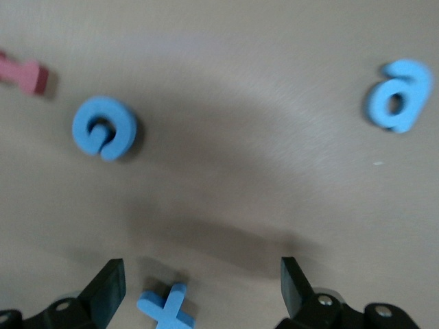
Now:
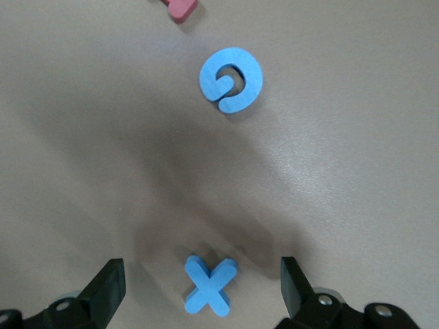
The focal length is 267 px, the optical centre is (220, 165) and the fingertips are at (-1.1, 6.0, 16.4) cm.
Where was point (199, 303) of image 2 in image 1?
out of view
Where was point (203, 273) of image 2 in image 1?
[155, 306]
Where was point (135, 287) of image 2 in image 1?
out of view
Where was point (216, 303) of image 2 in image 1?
[179, 327]
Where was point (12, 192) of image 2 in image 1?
out of view
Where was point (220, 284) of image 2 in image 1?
[174, 311]
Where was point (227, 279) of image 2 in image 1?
[178, 304]
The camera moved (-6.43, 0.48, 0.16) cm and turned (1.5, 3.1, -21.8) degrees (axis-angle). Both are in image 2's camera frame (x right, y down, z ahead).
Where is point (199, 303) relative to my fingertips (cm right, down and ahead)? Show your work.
Same point in image 1: out of view, so can't triangulate
Estimated depth ~ 14.8 cm
Right of the camera = (x - centre x) * depth / focal length = (199 - 220) * 14.8 / 267 = -1.2 cm
Down from the camera = (y - centre y) * depth / focal length = (303 - 165) * 14.8 / 267 = 7.6 cm
From the fingertips = (right, down, depth) - fingertips = (-1.2, 7.6, 14.8) - (-1.1, 6.0, 16.4) = (-0.1, 1.6, -1.6) cm
Is that point where the fingertips would close? maybe
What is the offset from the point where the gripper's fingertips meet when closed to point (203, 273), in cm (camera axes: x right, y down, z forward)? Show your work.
Same point in image 1: (155, 306)
Lens distortion: small
With the camera's turn undone = (155, 306) rotated by (-1.5, -3.1, 21.8) degrees = (88, 280)
Shift in x = 88 - 203 = -115 px
Pixels from centre = 88 - 220 = -132 px
Depth = (focal length * move right - pixels from centre * move ahead) / shift = (267 * (-6.43) - (-132) * 0.16) / (-115) = (-1716.81 - (-21.12)) / (-115) = -1695.69 / (-115) = 14.7 cm
Right of the camera = (x - centre x) * depth / focal length = (203 - 220) * 14.7 / 267 = -0.9 cm
Down from the camera = (y - centre y) * depth / focal length = (273 - 165) * 14.7 / 267 = 5.9 cm
From the fingertips = (right, down, depth) - fingertips = (-0.9, 5.9, 14.7) - (-1.1, 6.0, 16.4) = (0.2, -0.1, -1.7) cm
Is that point where the fingertips would close? yes
